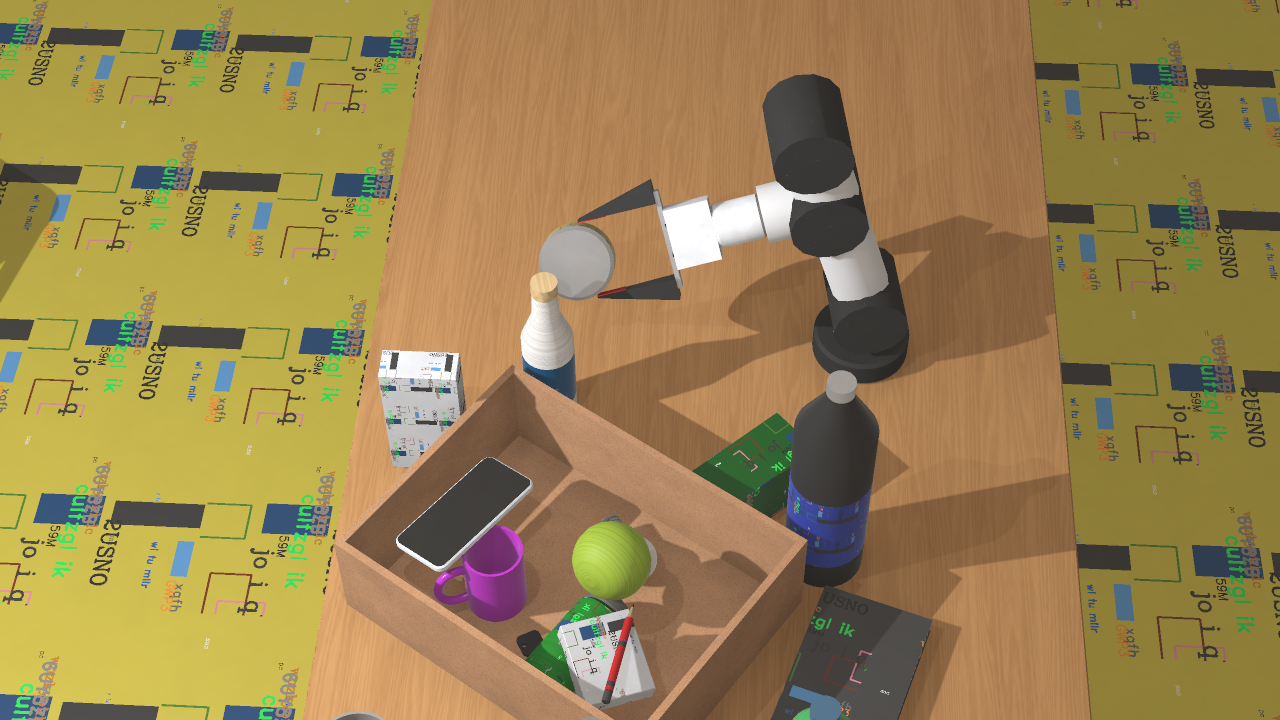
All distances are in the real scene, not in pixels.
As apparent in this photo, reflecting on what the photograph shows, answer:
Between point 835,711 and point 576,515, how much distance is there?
1.544ft

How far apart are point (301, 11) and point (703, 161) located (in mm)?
1554

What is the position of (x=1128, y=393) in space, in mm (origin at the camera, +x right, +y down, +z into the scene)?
(802, 55, 3426)

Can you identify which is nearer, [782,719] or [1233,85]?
[782,719]

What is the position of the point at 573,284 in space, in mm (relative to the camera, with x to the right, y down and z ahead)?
(-75, -85, 2340)

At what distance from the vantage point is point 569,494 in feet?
7.82

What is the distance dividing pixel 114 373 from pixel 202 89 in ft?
2.23

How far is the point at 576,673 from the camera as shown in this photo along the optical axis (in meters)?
2.15

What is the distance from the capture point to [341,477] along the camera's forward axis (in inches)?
131.06

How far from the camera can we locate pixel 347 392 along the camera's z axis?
135.31 inches

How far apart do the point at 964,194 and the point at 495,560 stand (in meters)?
0.81

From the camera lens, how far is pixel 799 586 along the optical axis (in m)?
2.26

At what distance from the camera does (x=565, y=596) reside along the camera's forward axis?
229.6cm

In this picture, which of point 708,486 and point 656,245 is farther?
point 656,245

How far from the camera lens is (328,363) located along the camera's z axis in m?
3.48

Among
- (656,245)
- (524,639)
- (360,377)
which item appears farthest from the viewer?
(360,377)

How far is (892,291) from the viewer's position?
7.906ft
